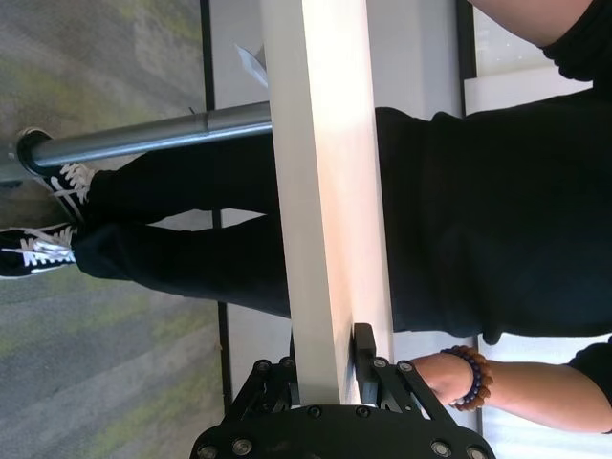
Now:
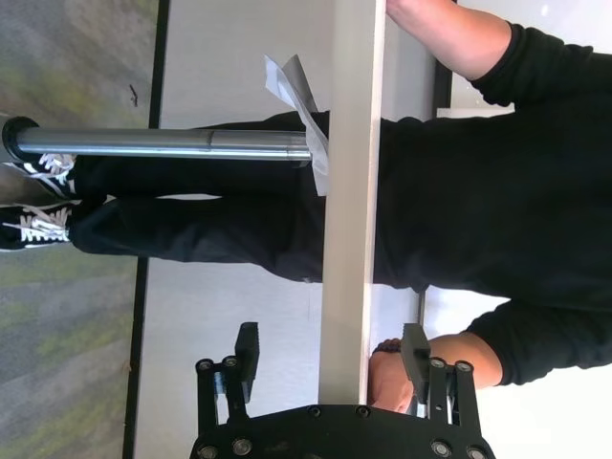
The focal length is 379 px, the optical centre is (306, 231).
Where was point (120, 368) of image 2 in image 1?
[214, 347]
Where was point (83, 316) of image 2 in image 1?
[181, 305]
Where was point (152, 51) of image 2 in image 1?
[202, 74]
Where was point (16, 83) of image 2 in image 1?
[112, 124]
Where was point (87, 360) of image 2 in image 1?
[188, 341]
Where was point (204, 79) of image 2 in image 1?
[249, 91]
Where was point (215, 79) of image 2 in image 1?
[259, 89]
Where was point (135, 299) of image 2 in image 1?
hidden
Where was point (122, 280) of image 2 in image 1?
hidden
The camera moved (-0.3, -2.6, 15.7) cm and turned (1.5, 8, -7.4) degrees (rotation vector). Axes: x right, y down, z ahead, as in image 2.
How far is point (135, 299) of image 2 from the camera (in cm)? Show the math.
Match in image 1: hidden, so can't triangulate
Depth ≈ 134.8 cm
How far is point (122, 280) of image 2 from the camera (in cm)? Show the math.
Match in image 1: hidden, so can't triangulate
Depth ≈ 127.7 cm
